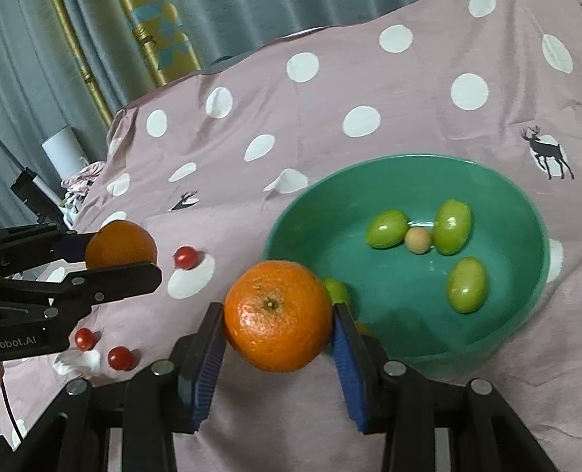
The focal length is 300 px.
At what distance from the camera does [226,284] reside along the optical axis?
314mm

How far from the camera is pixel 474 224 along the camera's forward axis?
0.232m

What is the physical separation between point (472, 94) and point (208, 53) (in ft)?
2.949

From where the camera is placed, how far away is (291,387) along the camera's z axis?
0.658ft

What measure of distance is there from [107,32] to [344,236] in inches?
47.06

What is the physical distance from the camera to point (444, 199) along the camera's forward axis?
252 mm

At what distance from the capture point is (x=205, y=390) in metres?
0.077

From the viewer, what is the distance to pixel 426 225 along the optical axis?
0.270 metres

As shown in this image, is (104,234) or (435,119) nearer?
(104,234)

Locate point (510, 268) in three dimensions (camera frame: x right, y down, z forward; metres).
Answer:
(0.175, 0.026, 0.188)

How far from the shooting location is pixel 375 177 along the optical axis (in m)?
0.274

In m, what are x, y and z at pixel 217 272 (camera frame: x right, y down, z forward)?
(-0.085, 0.042, 0.338)

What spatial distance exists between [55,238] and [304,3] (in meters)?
1.009

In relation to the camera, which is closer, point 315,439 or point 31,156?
point 315,439

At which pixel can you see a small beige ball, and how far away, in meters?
(417, 241), 0.253 meters

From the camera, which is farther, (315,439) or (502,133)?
(502,133)

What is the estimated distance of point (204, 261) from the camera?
1.188ft

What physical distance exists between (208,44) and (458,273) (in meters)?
1.062
